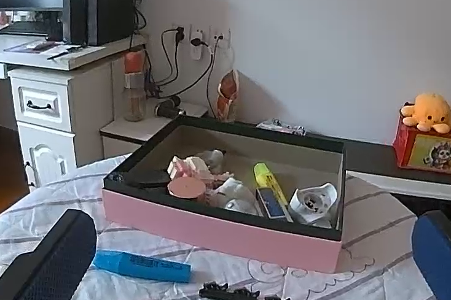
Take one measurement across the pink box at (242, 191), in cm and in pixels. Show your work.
Physical size ≈ 28.0 cm
Endpoints: (115, 170), (342, 208)
Size in pixels = √((342 − 115)² + (208 − 170)²) = 230 px
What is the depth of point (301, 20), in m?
1.41
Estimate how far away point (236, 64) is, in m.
1.52
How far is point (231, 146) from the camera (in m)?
0.61
